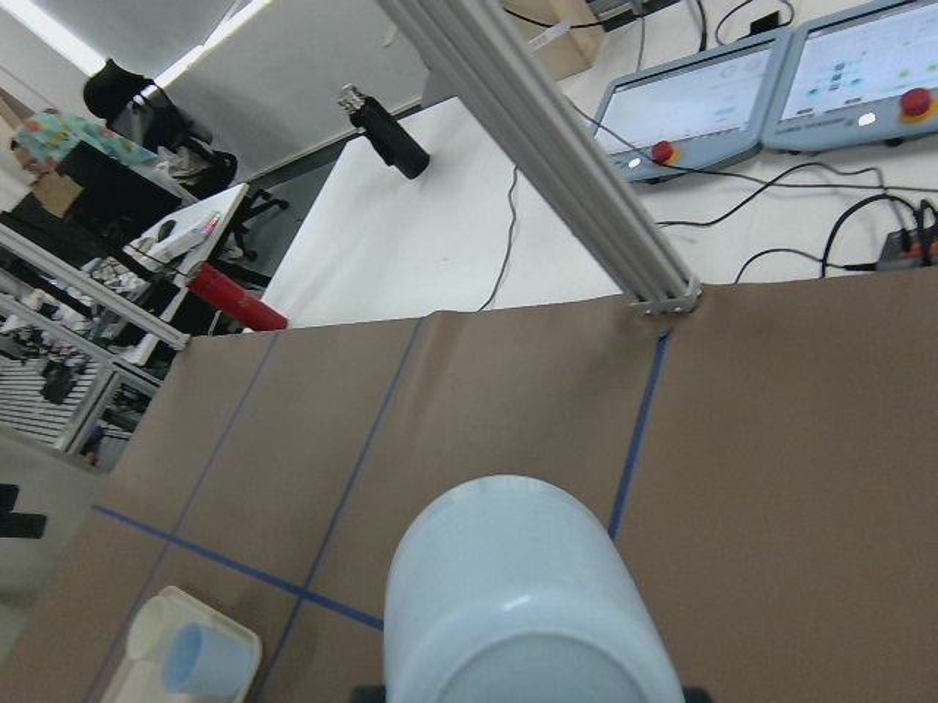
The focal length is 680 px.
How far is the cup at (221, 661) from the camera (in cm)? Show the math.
Real size ≈ 9.8 cm
Edges: (166, 655), (251, 665)
Size in the image = √((251 − 166)² + (665 − 655)²) = 86 px
Depth = focal length × real size / size in the image = 680 × 9.8 / 86 = 77.5 cm
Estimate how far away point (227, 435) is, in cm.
117.5
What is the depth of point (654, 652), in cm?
13.8
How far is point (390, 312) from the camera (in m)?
1.248
